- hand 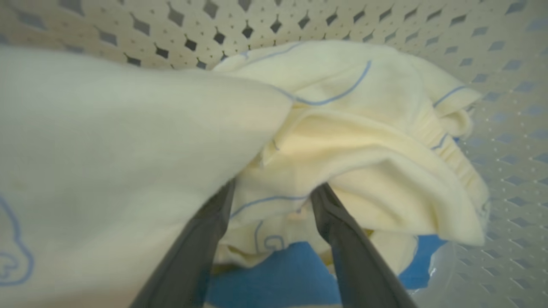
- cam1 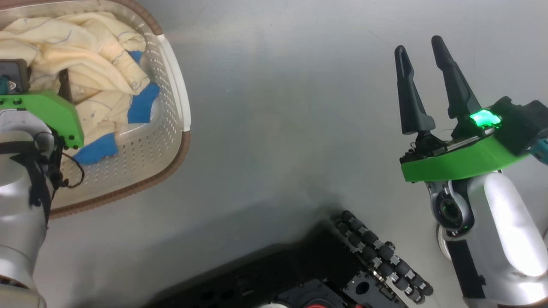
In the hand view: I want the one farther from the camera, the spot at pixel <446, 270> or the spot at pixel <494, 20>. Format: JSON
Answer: {"answer": "spot at pixel <446, 270>"}
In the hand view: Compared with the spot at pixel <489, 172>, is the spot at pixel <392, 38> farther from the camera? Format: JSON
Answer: {"answer": false}
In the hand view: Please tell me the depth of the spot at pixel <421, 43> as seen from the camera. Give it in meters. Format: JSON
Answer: {"answer_m": 0.093}
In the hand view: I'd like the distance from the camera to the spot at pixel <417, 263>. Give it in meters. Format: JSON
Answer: {"answer_m": 0.139}
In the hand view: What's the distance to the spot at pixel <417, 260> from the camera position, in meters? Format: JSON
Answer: {"answer_m": 0.139}
